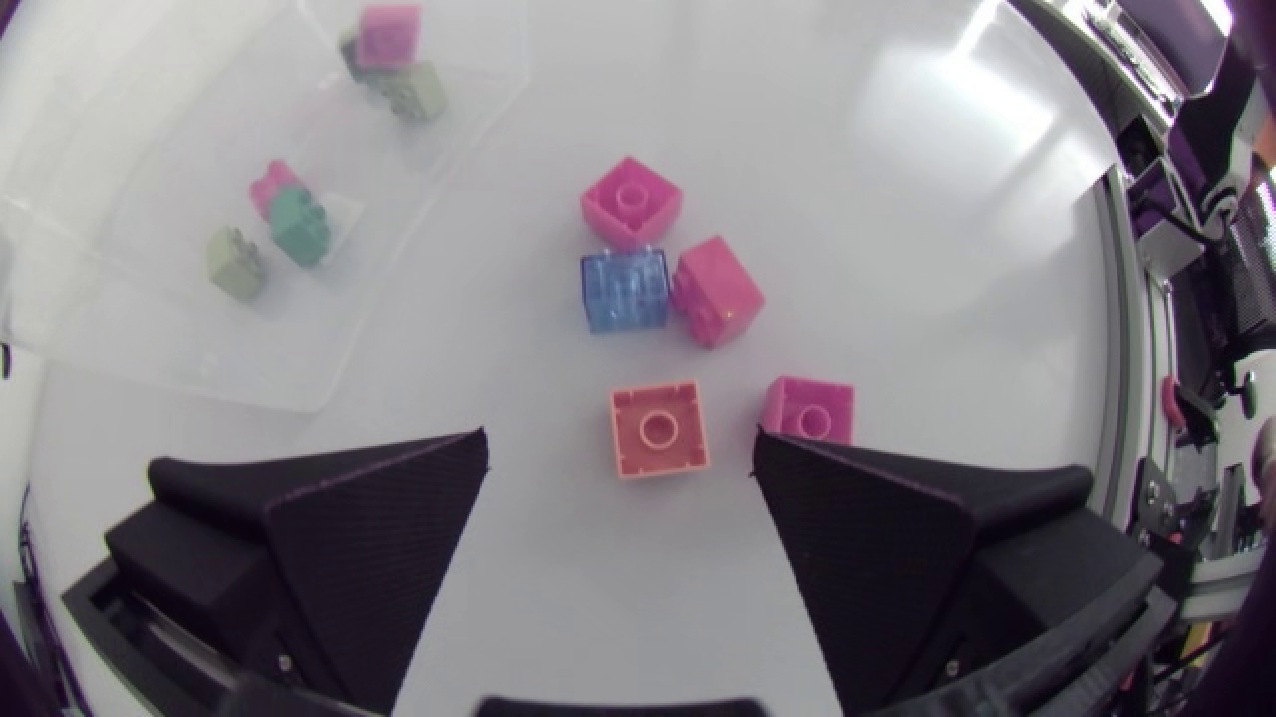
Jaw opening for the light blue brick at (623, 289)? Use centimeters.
about 3.2 cm

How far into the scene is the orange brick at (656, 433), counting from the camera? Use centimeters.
about 15.6 cm

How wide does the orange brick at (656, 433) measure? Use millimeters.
about 31 mm

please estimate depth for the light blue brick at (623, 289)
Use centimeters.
about 16.2 cm

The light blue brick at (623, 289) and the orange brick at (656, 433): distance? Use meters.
about 0.053 m

